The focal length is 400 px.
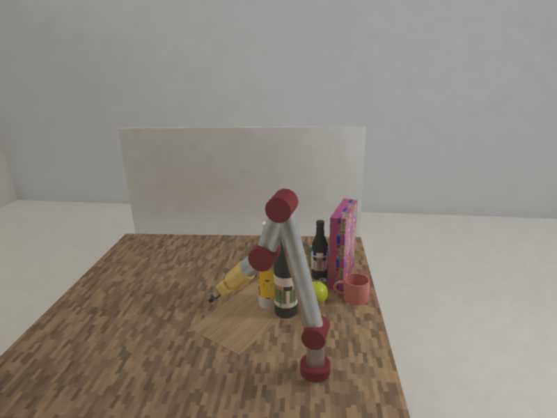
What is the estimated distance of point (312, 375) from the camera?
1.026 m

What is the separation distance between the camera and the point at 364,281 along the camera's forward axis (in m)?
1.393

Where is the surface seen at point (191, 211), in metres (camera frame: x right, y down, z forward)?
(-0.443, 0.012, 2.003)

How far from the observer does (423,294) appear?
2.644m

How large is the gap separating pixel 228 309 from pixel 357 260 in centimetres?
59.9

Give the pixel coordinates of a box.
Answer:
(342, 242)

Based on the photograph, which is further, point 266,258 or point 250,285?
point 250,285

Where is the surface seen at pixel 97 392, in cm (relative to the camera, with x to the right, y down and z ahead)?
(-46.9, 47.4, 102.2)

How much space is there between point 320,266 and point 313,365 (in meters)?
0.491

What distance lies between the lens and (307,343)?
1003 mm

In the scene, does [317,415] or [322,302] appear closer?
[317,415]

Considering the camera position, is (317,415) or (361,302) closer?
(317,415)

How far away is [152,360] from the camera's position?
1126 mm

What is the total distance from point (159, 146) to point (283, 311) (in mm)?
1053

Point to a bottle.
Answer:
(319, 252)

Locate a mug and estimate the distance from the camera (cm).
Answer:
(353, 291), 133.6 cm

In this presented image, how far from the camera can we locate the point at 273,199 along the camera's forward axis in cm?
88.6

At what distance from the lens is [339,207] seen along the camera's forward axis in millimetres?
1428

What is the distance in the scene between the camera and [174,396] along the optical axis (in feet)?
3.295

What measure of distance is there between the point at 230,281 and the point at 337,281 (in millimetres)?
538
